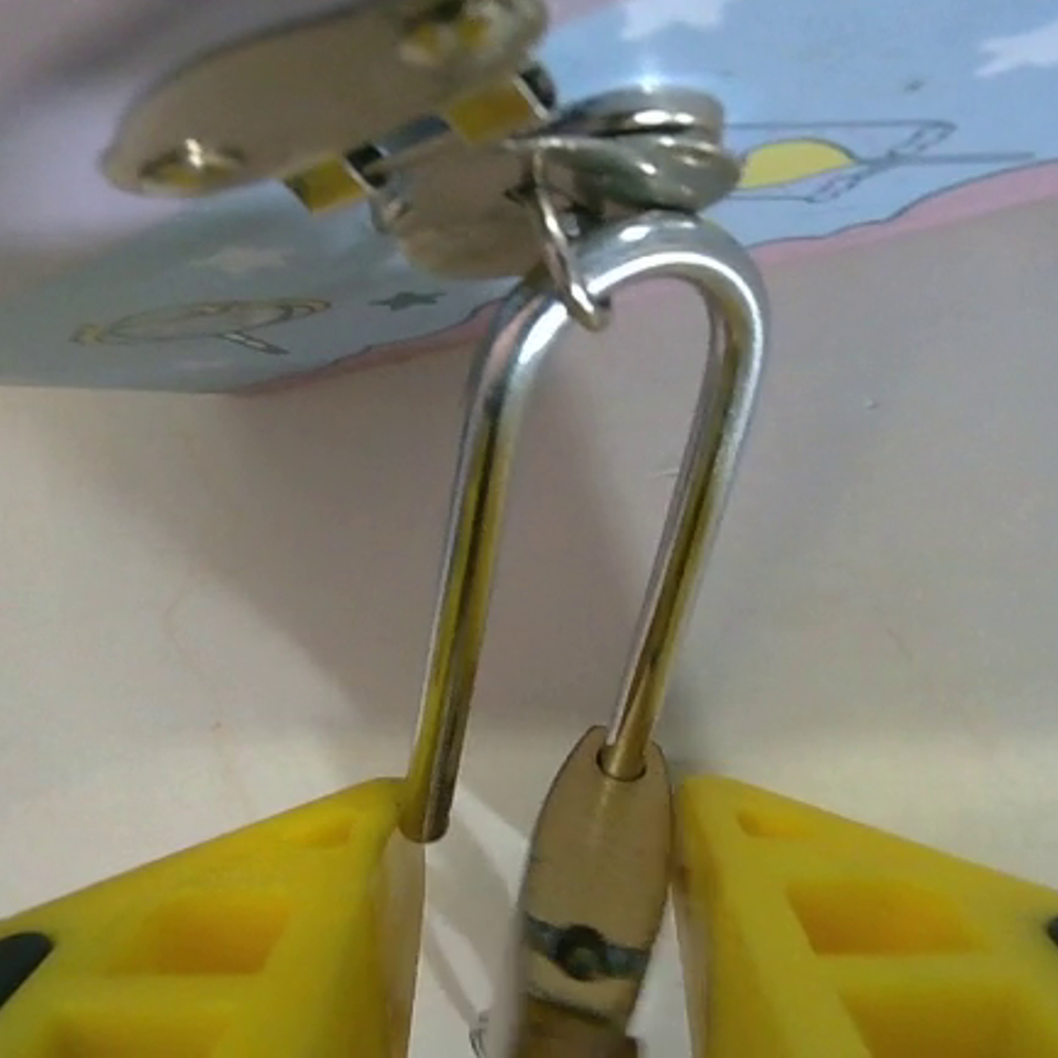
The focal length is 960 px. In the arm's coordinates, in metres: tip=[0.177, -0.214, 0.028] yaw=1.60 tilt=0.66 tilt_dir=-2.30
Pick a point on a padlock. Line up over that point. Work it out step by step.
Padlock: at (594, 875)
Spot straight below the gripper: (545, 827)
Error right in the image ≈ 0.008 m
Error up in the image ≈ -0.001 m
Image right, in the arm's axes = (cos(yaw), sin(yaw)) = (cos(1.60), sin(1.60)) = (-0.029, 1.000)
Image up, in the arm's axes = (-sin(yaw), cos(yaw)) = (-1.000, -0.029)
Move = error right * image right + error up * image up = 0.008 * (-0.029, 1.000) + (-0.001) * (-1.000, -0.029) = (0.001, 0.008) m
Target = tip + move = (0.177, -0.214) + (0.001, 0.008) = (0.178, -0.206) m
Distance to move = sqrt(0.001^2 + 0.008^2) = 0.008 m
Lined up before the move (within 0.02 m)? 0.008 < 0.02, so yes
